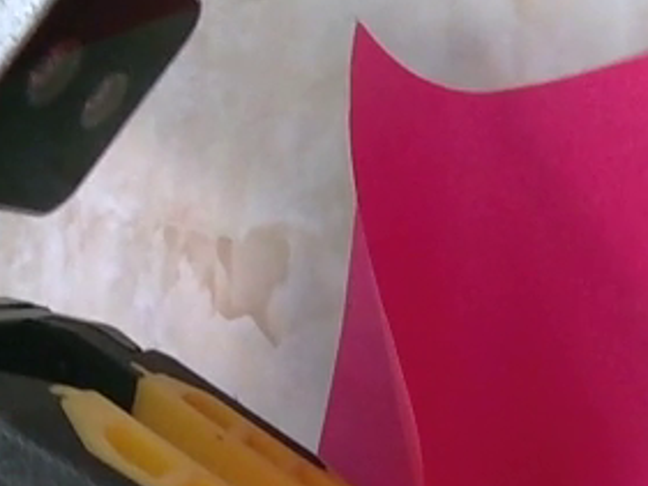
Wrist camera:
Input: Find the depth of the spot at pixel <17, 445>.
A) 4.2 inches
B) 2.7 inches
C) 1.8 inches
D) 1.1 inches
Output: A) 4.2 inches
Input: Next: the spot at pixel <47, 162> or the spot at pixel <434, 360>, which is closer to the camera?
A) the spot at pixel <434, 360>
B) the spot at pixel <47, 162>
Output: B) the spot at pixel <47, 162>
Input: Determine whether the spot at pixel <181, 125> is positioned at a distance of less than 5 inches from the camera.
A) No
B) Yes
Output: A) No
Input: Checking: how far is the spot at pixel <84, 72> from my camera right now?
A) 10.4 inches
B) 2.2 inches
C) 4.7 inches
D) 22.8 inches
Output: C) 4.7 inches
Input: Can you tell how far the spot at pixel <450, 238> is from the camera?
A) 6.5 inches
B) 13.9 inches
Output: A) 6.5 inches
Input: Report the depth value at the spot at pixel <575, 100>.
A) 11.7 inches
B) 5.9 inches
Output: B) 5.9 inches
